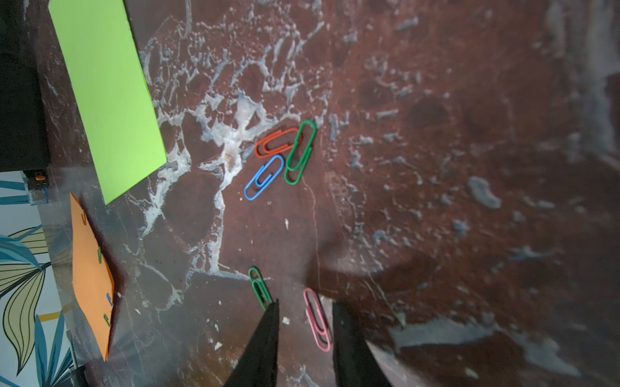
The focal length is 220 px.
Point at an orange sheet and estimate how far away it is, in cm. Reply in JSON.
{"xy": [92, 268], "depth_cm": 30.2}
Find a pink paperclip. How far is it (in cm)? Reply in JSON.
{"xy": [317, 318], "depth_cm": 10.5}
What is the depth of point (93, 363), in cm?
40.2
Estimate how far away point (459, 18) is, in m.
0.06
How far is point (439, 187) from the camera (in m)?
0.07
